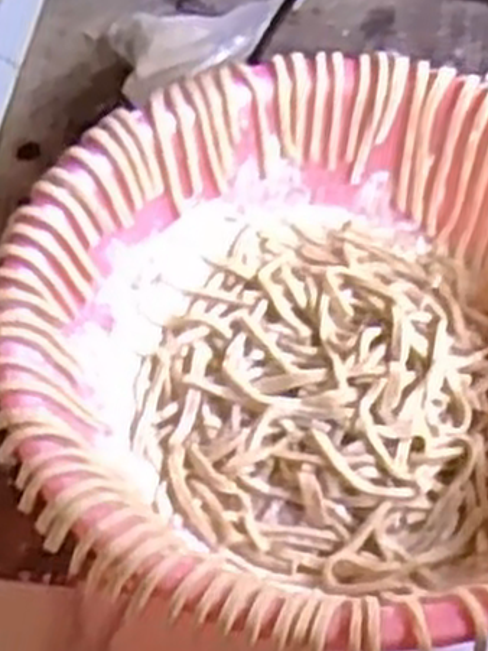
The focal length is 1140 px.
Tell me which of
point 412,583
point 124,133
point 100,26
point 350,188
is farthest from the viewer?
point 100,26

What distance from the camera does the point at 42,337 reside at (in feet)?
2.229

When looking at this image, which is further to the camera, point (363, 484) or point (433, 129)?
point (433, 129)

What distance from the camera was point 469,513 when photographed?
70.5cm

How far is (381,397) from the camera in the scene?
0.739 metres

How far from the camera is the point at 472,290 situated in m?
0.826

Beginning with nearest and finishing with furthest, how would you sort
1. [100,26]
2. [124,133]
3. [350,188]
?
[124,133] < [350,188] < [100,26]

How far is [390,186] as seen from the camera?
832mm

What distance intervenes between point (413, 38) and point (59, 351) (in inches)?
19.64

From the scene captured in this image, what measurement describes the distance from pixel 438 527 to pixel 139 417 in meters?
0.205

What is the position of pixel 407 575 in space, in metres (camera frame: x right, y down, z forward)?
(0.099, 0.150, 0.678)

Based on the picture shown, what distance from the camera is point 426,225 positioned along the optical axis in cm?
83.5

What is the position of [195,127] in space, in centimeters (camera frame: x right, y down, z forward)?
(-3.2, -13.5, 79.3)

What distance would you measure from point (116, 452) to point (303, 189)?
248 millimetres

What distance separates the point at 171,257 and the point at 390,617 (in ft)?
1.104

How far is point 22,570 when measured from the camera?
70.0cm

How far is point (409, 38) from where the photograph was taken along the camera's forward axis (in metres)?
1.018

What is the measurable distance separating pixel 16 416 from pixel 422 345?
0.915 feet

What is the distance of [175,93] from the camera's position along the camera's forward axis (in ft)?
2.547

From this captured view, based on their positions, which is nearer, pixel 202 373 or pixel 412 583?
pixel 412 583

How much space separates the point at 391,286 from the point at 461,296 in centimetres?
5.9

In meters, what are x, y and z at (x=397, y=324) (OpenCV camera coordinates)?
(0.105, -0.001, 0.776)

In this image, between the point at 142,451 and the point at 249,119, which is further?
the point at 249,119
